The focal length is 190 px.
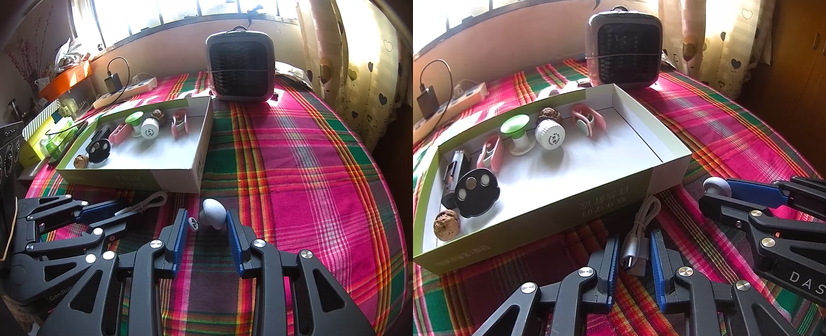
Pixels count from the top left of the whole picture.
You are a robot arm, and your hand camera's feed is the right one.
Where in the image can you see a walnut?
[447, 221]

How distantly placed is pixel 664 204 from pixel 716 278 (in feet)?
0.231

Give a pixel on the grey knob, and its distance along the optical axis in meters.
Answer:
[716,186], 0.132 meters

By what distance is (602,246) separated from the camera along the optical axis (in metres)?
0.120

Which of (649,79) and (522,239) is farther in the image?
(649,79)

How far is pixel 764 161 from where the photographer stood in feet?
0.623

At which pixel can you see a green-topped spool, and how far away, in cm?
[518, 133], 16.7 cm

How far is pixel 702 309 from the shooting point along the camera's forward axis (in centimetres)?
4.8

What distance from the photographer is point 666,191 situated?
15.2cm

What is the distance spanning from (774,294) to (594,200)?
0.157 metres

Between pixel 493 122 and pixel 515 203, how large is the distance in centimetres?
10.6

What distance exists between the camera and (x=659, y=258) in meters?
0.084

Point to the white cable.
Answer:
[638,238]

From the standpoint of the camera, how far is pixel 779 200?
103mm

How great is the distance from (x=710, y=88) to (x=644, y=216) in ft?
1.130

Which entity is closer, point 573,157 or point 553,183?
point 553,183

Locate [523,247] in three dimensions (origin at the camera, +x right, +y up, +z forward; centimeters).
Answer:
(-7.0, -5.5, 11.5)

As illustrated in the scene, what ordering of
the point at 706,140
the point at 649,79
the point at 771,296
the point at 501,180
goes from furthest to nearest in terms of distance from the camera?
the point at 649,79
the point at 706,140
the point at 501,180
the point at 771,296

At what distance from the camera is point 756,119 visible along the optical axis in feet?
0.885

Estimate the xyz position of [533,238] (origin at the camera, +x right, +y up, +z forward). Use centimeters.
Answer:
(-5.9, -4.5, 11.1)

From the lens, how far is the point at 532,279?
0.100 meters

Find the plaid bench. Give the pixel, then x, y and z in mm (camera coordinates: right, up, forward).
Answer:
(727,138), at (137, 41, 215)

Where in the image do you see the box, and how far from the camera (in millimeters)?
(554, 207), 102 millimeters
